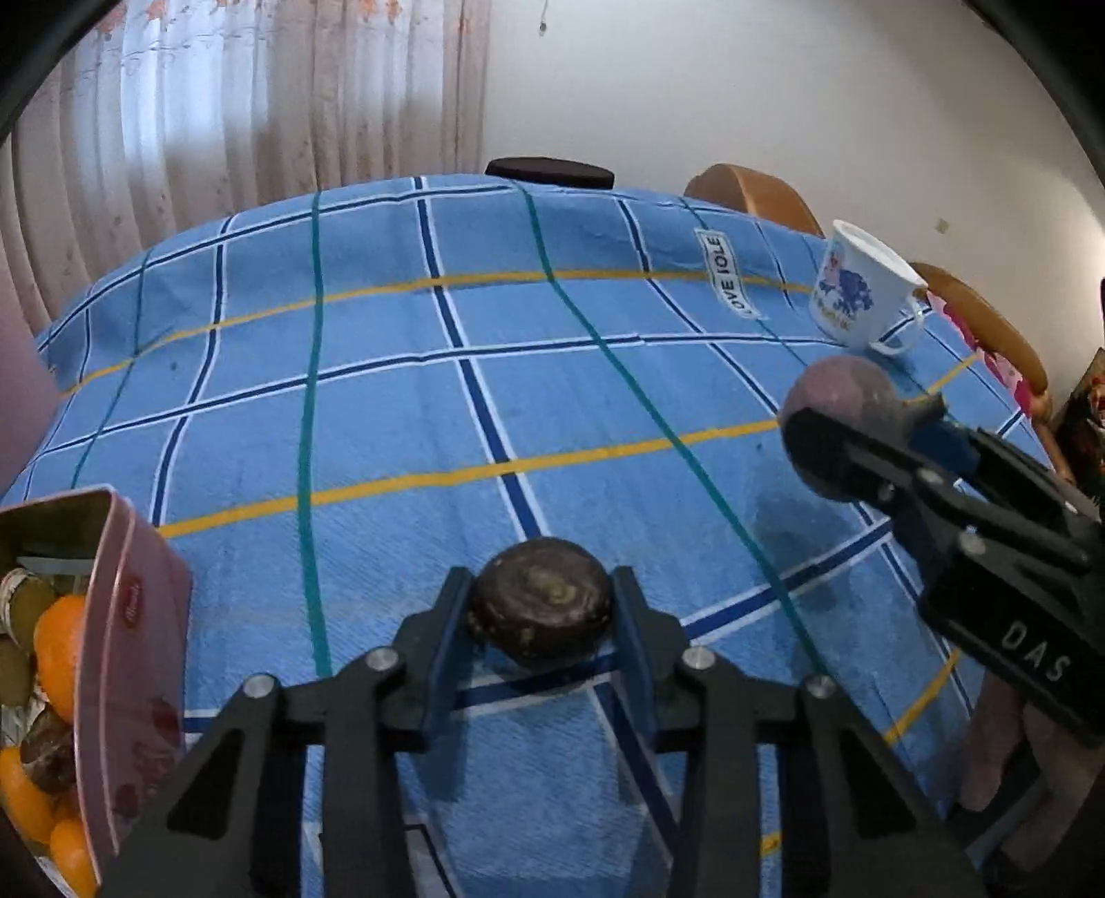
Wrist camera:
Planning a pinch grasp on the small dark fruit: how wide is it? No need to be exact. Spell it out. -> Four centimetres.
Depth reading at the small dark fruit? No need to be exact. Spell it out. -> Ten centimetres.
